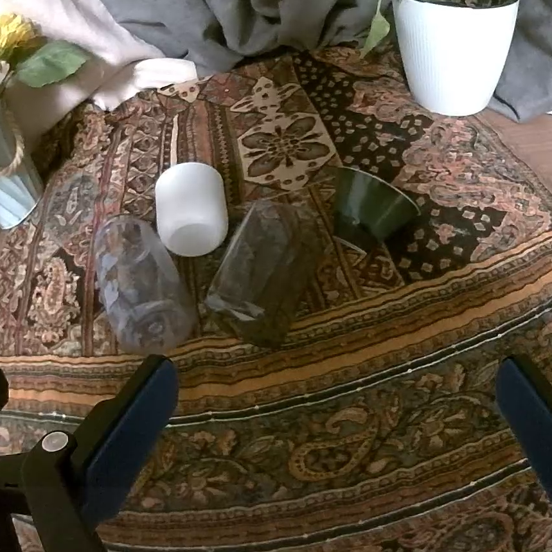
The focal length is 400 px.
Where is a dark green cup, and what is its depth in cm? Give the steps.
Position in the image: (371, 211)
Endpoints: (352, 245), (384, 181)
Span in the image = sqrt((384 - 352)^2 + (245 - 181)^2) = 72 px
True span ≈ 5.7 cm
Distance = focal length * true span / span in the image = 400 * 5.7 / 72 = 31.7 cm
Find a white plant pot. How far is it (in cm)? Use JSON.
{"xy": [453, 48], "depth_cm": 36.0}
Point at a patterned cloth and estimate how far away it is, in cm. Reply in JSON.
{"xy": [342, 480], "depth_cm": 23.3}
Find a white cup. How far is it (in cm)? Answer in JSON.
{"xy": [189, 190], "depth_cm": 32.6}
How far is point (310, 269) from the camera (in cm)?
32.8
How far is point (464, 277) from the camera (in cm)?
31.7
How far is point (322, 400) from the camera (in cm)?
27.0
